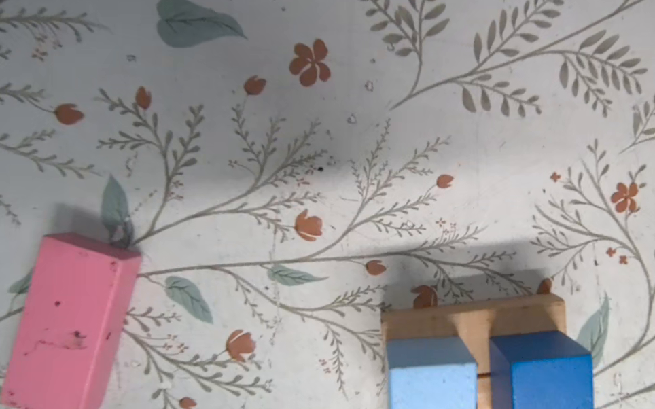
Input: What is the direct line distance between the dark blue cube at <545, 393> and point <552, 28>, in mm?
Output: 136 mm
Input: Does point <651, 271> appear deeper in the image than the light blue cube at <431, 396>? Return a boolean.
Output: true
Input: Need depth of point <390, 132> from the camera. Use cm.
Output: 18.9 cm
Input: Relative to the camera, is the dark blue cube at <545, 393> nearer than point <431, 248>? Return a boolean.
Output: true
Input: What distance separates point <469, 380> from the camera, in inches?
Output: 5.7 in
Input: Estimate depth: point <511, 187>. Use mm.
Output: 184 mm
